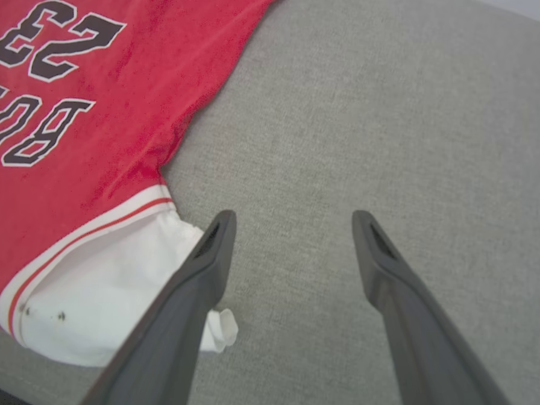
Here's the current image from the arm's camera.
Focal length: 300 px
**Looking at this photo, what's the depth of point (269, 265), in cm? Reply in plain English.**
In this image, the depth of point (269, 265) is roughly 19.3 cm.

**In this photo, does point (191, 131) lie less than 10 cm from the point the shot was taken from? (Y/N)**
N

**Distance between point (401, 154) and point (25, 72) please
Give it in cm. Reply in plain English.**
Point (401, 154) and point (25, 72) sit about 30.7 cm from each other.

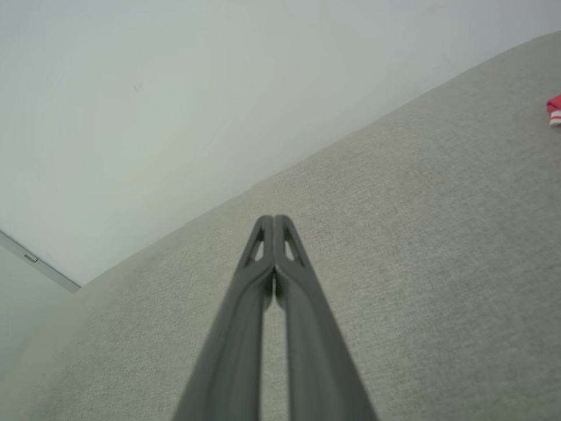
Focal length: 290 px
**Looking at this photo, what's the depth of point (482, 383), in cm? Reply in plain English.**
In this image, the depth of point (482, 383) is roughly 14.7 cm.

**In this photo, does point (290, 126) lie less than 46 cm from the point the shot was taken from? (Y/N)**
N

**Distance between point (47, 51) and point (252, 189) please
Give it in cm. Reply in plain English.**
Point (47, 51) and point (252, 189) sit about 51.2 cm from each other.

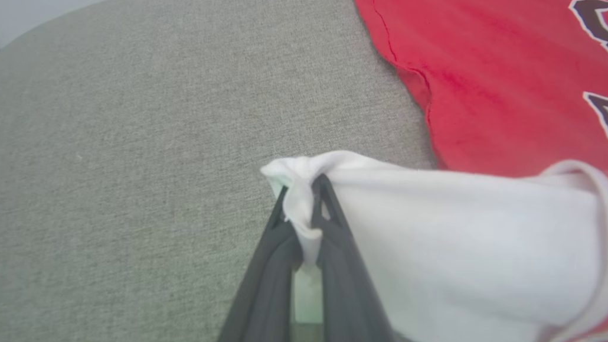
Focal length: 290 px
**Looking at this photo, what's the depth of point (177, 101), in cm? Reply in plain English.**
In this image, the depth of point (177, 101) is roughly 18.5 cm.

**In this photo, does point (332, 123) lie less than 20 cm from the point the shot was taken from? (Y/N)**
Y

**Distance between point (358, 107) and point (79, 90) please
Give it in cm. Reply in plain English.**
Point (358, 107) and point (79, 90) sit about 20.3 cm from each other.

